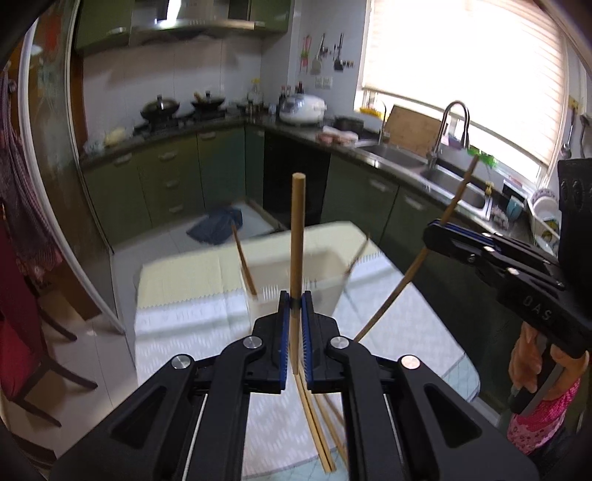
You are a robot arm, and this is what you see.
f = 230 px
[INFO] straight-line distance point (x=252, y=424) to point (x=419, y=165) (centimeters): 126.7
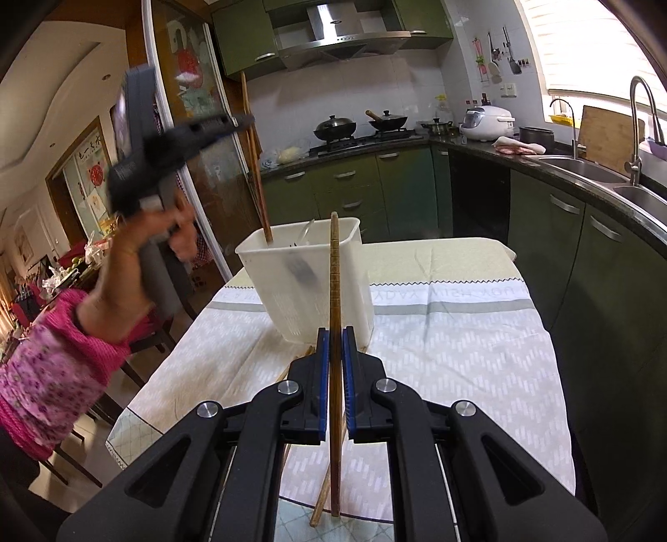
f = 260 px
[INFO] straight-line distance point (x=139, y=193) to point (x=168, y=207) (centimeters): 2.9
